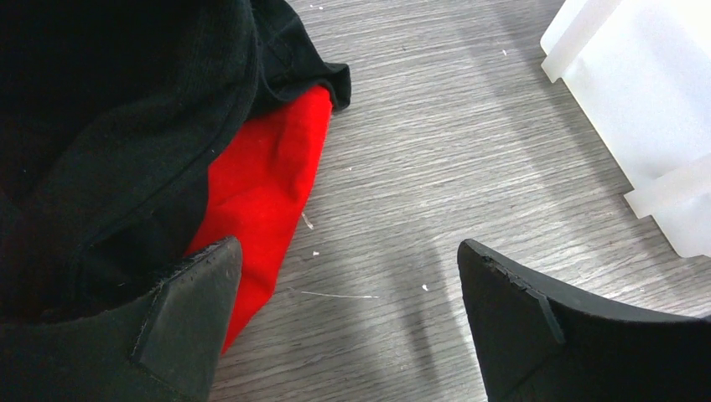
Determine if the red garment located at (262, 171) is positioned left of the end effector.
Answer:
Yes.
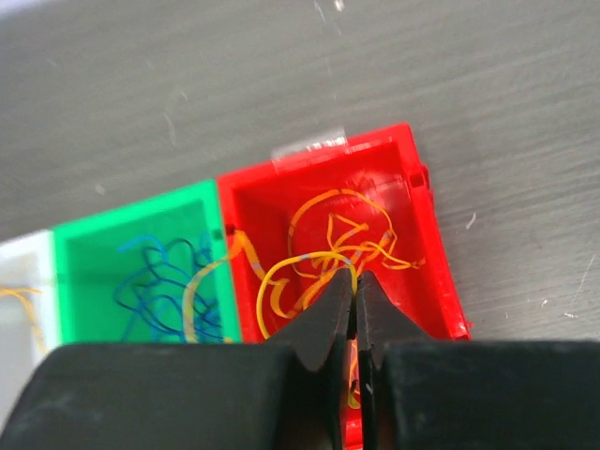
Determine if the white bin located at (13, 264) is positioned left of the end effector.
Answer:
Yes.
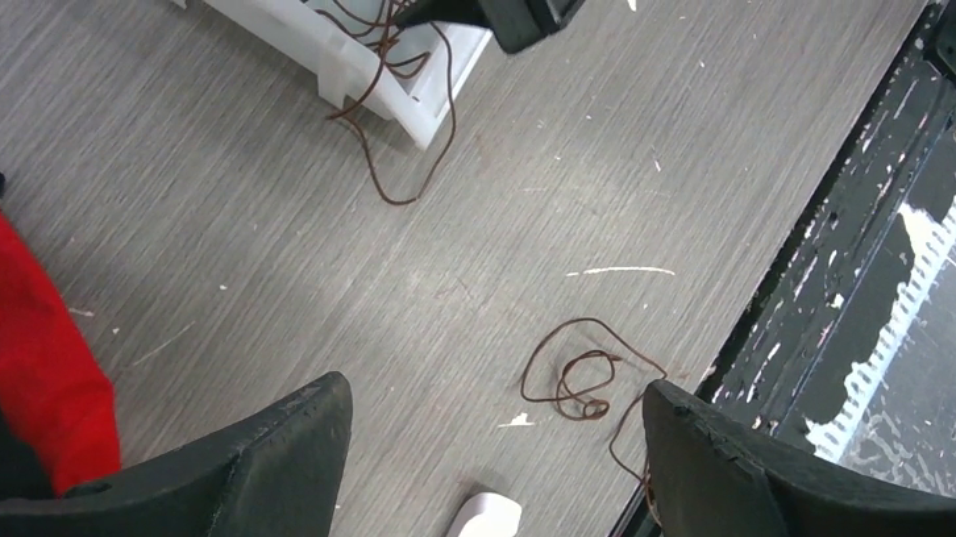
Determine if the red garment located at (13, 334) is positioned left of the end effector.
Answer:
Yes.
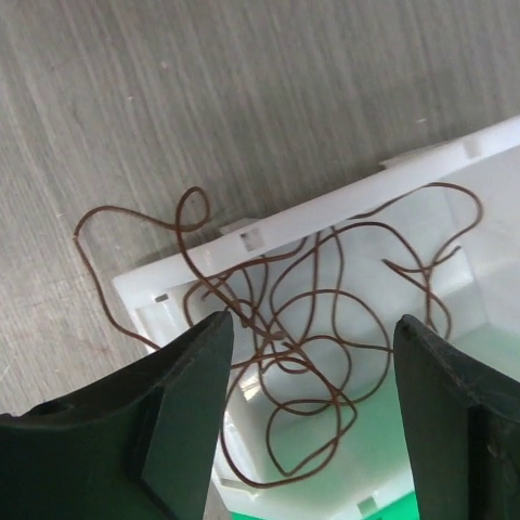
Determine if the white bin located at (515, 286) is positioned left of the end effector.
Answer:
No.
